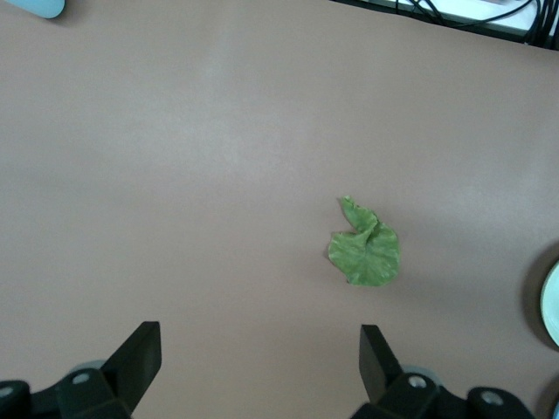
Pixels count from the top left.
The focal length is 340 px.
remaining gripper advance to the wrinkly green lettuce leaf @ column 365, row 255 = 366 mm
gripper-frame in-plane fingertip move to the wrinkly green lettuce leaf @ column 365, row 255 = 140 mm to the right and 36 mm down
